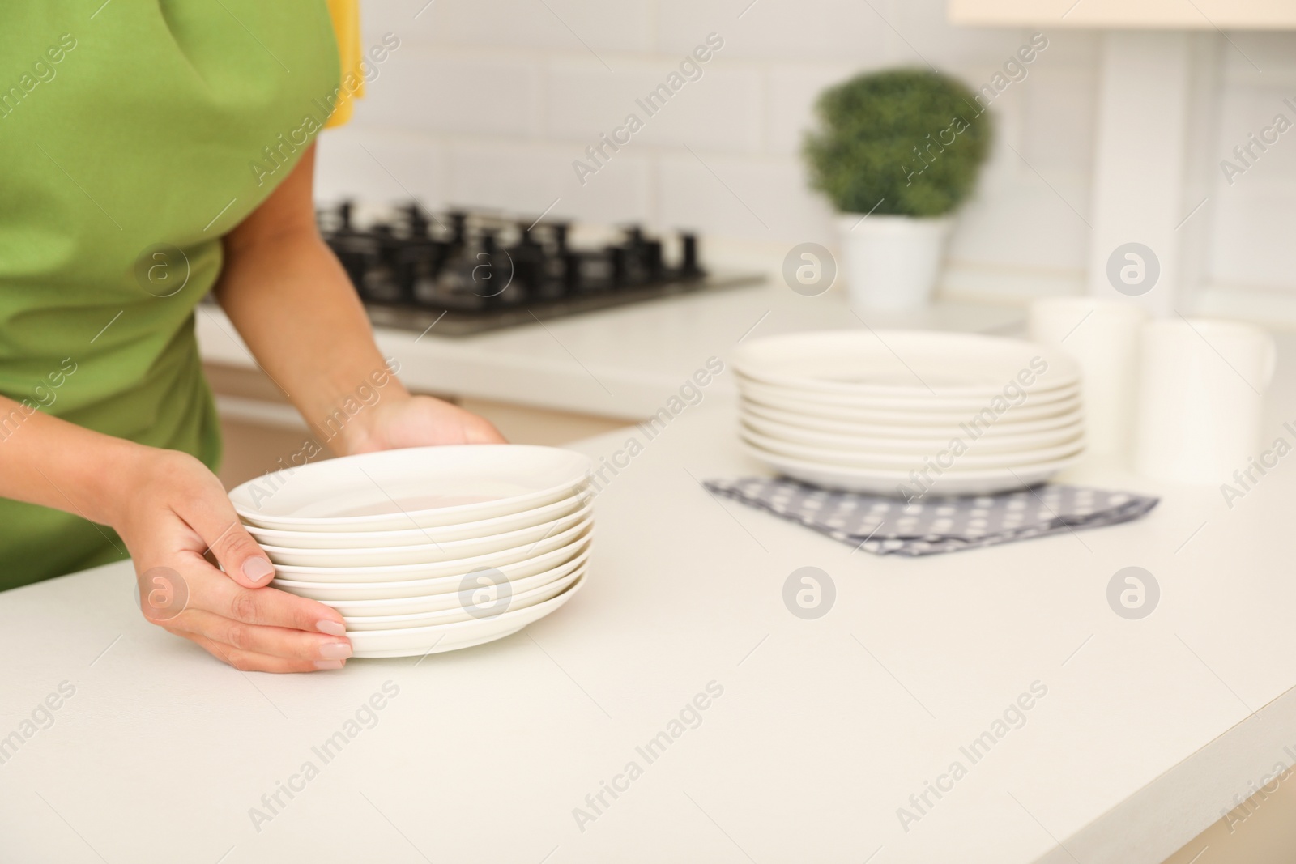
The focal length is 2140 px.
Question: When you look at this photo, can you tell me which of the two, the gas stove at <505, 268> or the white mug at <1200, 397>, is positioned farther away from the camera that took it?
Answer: The gas stove

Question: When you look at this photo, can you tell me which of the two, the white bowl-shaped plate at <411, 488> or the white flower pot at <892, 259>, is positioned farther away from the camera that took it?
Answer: The white flower pot

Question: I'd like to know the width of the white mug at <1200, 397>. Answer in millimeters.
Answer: 80 mm

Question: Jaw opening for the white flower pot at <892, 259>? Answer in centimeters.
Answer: 9.3 cm

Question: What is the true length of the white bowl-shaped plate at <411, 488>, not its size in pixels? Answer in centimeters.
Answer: 19.8 cm

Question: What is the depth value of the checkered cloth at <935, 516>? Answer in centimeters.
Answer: 129.2 cm

